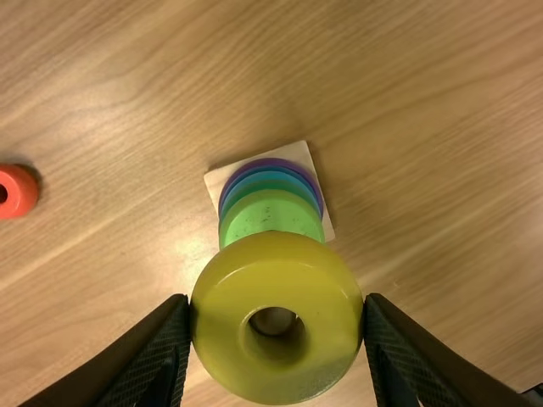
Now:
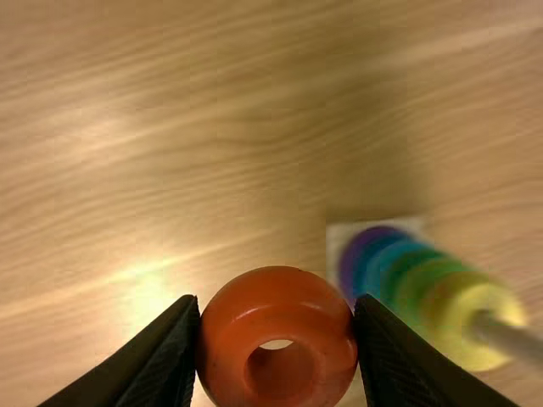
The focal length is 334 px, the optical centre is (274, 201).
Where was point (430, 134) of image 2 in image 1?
[303, 40]
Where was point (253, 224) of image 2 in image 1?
[136, 189]
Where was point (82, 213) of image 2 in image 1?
out of view
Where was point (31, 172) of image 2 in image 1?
out of view
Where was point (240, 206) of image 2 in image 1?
[118, 174]
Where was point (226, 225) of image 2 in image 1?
[111, 197]
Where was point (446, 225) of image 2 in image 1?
[346, 139]
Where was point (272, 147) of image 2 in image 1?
[131, 106]
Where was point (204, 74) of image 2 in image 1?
[34, 46]
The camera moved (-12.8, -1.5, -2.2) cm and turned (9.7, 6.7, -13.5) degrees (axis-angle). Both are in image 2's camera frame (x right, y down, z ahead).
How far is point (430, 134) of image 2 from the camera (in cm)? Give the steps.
Same point in image 1: (303, 40)
Lens distortion: small
Without the rotation = (303, 40) rotated by (-9.7, -6.7, 13.5) degrees = (291, 111)
Shift in x = 291 - 430 = -139 px
Pixels from centre = 291 - 274 = 17 px
Depth = (focal length · move right - pixels from centre · move ahead) / shift = (334 · (-12.8) - 17 · (-2.2)) / (-139) = (-4275.2 - (-37.4)) / (-139) = -4237.8 / (-139) = 30.5 cm
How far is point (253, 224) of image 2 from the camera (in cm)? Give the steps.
Same point in image 1: (136, 189)
Lens distortion: small
Without the rotation = (136, 189) rotated by (-9.7, -6.7, 13.5) degrees = (88, 208)
Shift in x = 88 - 253 = -165 px
Pixels from centre = 88 - 274 = -186 px
Depth = (focal length · move right - pixels from centre · move ahead) / shift = (334 · (-12.8) - (-186) · (-2.2)) / (-165) = (-4275.2 - 409.2) / (-165) = -4684.4 / (-165) = 28.4 cm
